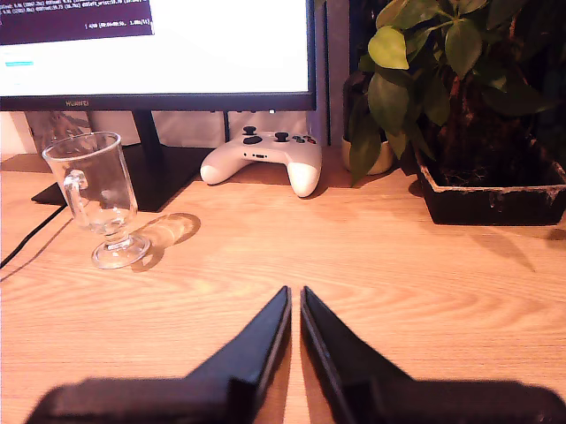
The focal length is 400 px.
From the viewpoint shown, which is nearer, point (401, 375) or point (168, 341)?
point (401, 375)

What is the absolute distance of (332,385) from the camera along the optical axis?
0.260 feet

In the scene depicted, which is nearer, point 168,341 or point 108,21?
point 168,341

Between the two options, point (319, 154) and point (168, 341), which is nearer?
point (168, 341)

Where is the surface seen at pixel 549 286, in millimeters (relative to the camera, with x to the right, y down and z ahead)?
(216, 62, 335)

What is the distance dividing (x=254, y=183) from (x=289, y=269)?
0.183 meters

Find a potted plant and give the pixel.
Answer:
(460,116)

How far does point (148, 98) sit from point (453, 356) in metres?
0.396

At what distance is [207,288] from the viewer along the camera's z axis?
1.124 feet

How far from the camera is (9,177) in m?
0.537

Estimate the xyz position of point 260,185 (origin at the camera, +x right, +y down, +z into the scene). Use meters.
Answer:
(-0.035, -0.034, 0.510)

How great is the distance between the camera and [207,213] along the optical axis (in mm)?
451

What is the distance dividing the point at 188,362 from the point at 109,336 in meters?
0.069

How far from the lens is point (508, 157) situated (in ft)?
1.526

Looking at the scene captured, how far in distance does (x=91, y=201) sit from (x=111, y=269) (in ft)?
0.217

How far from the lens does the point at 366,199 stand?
1.542ft

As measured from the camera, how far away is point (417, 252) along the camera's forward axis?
1.243 ft

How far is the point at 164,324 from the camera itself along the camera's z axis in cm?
30.7
